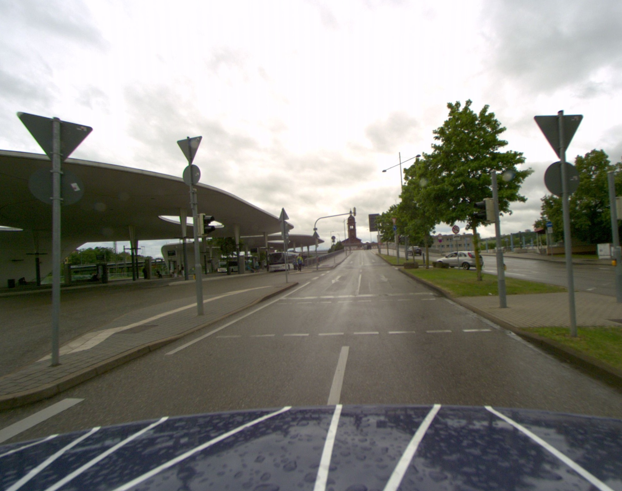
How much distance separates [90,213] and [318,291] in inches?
990

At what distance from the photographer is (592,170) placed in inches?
1141

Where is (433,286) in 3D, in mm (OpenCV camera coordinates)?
(5422, 1796, 12123)

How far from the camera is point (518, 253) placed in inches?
1491

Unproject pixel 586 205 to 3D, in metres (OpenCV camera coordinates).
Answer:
(26.57, -3.86, 25.50)

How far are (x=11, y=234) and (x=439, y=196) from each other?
5136cm

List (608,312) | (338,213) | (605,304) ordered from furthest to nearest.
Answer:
(338,213) > (605,304) > (608,312)

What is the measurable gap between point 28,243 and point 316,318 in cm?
5479

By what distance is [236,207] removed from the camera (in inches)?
1200

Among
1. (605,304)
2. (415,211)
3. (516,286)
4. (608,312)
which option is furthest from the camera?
(415,211)

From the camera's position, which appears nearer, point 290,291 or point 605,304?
point 605,304

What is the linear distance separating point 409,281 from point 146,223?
33171 mm

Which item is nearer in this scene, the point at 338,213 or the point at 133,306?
the point at 133,306

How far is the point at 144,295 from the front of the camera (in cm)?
1664

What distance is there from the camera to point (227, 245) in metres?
59.6

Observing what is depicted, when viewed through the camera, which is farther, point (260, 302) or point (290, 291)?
point (290, 291)

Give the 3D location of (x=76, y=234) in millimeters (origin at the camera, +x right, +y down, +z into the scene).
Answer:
(-30282, -1307, 41554)

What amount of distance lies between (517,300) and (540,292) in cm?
208

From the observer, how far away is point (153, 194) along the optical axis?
907 inches

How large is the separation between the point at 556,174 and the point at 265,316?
7524mm

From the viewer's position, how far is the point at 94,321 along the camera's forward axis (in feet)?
31.0

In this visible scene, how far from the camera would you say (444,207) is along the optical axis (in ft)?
40.9

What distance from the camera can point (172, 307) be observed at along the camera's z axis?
10.9 m
